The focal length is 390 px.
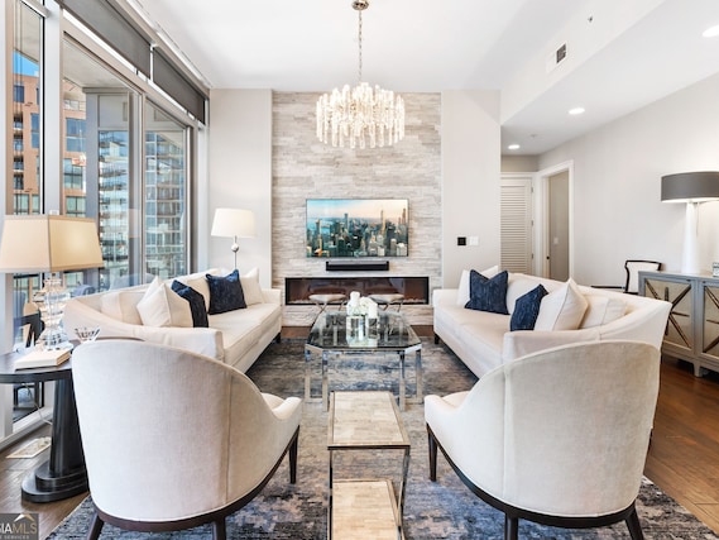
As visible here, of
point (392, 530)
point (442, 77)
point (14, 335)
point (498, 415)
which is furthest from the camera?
point (442, 77)

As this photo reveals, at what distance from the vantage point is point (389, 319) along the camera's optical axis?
11.6 ft

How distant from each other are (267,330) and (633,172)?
4.54m

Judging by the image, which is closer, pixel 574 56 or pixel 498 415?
pixel 498 415

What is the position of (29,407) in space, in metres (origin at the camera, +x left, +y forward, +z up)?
(2.11, 2.52, -0.88)

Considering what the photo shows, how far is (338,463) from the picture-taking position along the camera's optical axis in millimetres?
2048

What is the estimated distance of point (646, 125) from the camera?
4382mm

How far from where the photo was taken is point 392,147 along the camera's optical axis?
17.4 feet

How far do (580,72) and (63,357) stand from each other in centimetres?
438

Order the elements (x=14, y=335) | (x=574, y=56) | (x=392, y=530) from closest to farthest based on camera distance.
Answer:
(x=392, y=530) < (x=14, y=335) < (x=574, y=56)

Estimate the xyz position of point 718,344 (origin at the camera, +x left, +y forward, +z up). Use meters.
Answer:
(-2.85, 3.08, -0.59)

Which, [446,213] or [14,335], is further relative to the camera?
[446,213]

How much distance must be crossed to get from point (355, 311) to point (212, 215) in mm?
2817

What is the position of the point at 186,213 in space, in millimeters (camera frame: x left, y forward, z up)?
(2185, 4964, 720)

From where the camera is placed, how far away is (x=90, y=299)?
2.41 meters

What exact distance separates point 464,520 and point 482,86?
507 cm

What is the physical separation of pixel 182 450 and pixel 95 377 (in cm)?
33

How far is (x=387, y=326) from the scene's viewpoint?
321cm

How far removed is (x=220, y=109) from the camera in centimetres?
516

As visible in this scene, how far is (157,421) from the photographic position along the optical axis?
114 centimetres

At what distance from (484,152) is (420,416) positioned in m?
3.94

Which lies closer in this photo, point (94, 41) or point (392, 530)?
point (392, 530)

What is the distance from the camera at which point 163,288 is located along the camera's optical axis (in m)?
2.60
